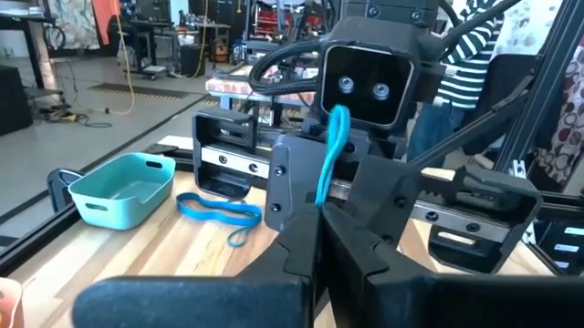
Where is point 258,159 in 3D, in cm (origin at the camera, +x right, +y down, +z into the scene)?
(-2.1, -0.4, 17.3)

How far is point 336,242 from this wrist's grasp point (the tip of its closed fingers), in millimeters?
29

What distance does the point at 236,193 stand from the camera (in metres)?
0.194

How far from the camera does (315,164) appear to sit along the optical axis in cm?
14.5

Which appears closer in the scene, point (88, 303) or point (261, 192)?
point (88, 303)

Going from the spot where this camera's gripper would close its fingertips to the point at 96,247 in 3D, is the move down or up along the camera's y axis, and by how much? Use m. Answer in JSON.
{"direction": "down", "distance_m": 0.091}

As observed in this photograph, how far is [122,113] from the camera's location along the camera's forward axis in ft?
11.657

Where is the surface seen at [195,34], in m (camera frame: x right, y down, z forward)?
(-1.692, -2.284, 5.065)

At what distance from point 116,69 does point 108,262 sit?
229.11 inches

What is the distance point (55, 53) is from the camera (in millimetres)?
4107

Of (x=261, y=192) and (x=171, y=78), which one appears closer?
(x=261, y=192)

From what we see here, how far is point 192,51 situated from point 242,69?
371.5 cm

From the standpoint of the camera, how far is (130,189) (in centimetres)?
52.2

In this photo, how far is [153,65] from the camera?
16.987 feet

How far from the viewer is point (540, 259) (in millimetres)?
467

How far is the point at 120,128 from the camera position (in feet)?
10.305

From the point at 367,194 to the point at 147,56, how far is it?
603.7 centimetres

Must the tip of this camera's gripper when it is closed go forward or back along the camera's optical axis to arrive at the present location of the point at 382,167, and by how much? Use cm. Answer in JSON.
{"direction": "forward", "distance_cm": 2.8}

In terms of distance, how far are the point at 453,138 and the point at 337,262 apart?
1.861ft

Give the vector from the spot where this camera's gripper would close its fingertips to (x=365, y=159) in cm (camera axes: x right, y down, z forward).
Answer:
(2.3, -2.2, 2.8)

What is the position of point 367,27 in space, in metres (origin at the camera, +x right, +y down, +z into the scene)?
(0.037, -0.071, 0.150)

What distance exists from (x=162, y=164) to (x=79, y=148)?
265.2 centimetres

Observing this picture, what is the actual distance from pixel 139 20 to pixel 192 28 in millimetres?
826

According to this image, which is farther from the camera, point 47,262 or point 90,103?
point 90,103

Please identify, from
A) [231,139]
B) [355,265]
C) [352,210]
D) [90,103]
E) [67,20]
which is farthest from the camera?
[67,20]

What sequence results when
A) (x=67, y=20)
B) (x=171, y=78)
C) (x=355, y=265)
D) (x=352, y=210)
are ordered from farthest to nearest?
(x=171, y=78) → (x=67, y=20) → (x=352, y=210) → (x=355, y=265)

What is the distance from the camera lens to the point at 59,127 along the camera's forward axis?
9.795ft
